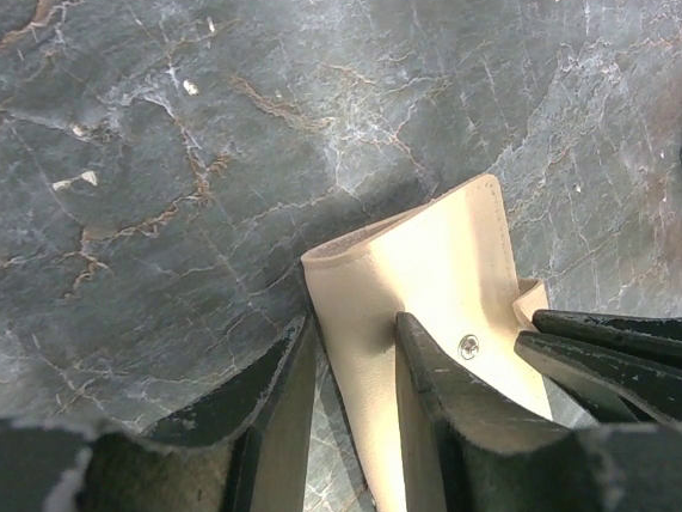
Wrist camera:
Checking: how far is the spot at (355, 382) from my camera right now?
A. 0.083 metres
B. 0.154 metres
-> B.
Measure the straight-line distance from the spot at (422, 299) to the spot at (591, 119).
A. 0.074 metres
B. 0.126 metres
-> B.
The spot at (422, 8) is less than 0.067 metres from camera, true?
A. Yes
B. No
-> B.
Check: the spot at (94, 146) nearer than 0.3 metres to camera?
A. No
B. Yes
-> B.
